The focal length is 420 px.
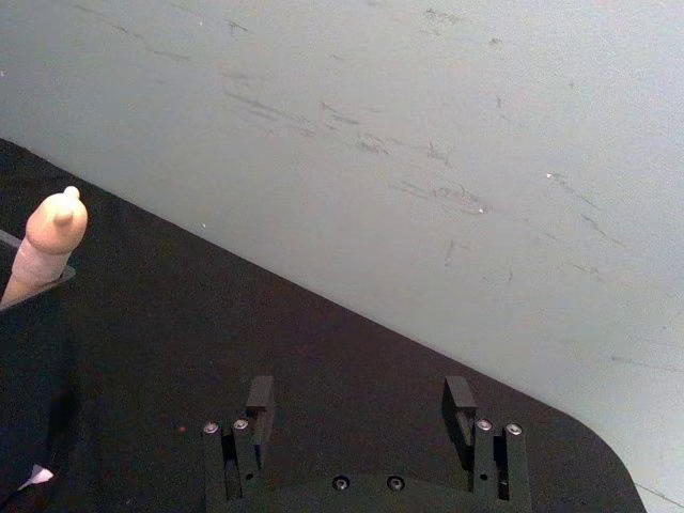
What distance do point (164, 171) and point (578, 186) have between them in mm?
413

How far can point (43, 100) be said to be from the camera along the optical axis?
477 millimetres

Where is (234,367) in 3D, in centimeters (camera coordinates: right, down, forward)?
(-8.2, 8.6, 32.7)

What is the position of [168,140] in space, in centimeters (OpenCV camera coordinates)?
(-18.4, -12.5, 44.9)

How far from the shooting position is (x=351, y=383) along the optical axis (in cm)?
35.4

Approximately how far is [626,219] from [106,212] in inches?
19.58

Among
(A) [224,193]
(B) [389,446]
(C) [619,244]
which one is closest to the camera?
(B) [389,446]

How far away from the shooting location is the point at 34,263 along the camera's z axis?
0.485 feet

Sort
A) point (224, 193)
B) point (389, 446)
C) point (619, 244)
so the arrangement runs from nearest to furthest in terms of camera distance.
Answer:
point (389, 446) < point (619, 244) < point (224, 193)

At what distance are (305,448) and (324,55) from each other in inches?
12.80

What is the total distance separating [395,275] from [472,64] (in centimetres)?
20.3

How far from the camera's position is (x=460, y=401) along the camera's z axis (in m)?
0.148

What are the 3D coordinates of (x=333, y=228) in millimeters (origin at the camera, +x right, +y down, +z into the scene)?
(-6, -29, 431)

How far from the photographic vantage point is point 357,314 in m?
0.438

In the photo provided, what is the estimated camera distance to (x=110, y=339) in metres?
0.309

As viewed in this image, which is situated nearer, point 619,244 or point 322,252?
point 619,244

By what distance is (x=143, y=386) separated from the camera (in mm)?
289

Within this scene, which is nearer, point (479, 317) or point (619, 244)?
point (619, 244)

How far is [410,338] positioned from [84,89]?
0.446 metres

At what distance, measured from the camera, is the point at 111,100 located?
45.3cm

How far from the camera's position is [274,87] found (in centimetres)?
39.8

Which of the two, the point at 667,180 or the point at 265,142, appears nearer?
the point at 667,180

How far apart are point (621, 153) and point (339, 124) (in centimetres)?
23.8
